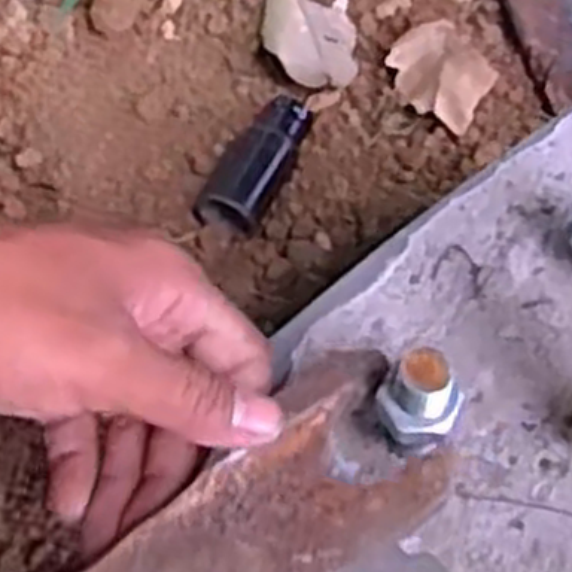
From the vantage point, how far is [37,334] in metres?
0.30

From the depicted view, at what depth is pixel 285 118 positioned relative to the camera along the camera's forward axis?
0.57 meters

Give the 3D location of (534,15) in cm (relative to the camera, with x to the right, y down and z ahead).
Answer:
(13.5, -14.7, 63.3)

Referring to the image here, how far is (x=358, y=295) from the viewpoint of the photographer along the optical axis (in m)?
0.41

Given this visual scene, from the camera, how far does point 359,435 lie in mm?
382

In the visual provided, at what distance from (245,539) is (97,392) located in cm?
6.5

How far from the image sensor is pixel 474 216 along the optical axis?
41.9 cm

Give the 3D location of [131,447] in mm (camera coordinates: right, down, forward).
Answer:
(-49, 51, 374)

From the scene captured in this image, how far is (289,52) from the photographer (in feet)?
1.97

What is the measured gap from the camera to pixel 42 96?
23.16 inches

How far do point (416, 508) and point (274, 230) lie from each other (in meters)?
0.24

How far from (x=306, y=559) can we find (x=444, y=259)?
12.3cm

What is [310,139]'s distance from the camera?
1.928 ft

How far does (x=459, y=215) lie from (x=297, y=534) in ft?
0.45

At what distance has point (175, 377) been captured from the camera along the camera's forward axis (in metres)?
0.33

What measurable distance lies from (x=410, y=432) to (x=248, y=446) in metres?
0.05

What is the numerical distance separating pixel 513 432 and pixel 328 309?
7.4cm

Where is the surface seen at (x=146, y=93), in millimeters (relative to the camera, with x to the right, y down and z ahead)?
(-72, -100, 602)
